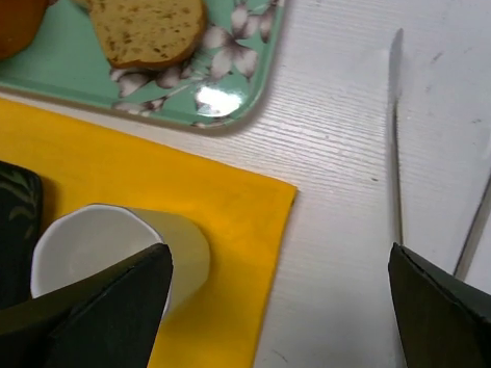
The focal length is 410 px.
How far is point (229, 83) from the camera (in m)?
0.334
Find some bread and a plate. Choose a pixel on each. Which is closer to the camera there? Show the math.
Bread: at (147, 9), depth ≈ 29.9 cm
Plate: at (209, 90), depth ≈ 33.6 cm
Comparison: 29.9 < 33.6
Closer: bread
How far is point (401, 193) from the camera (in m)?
0.325
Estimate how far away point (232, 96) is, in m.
0.334
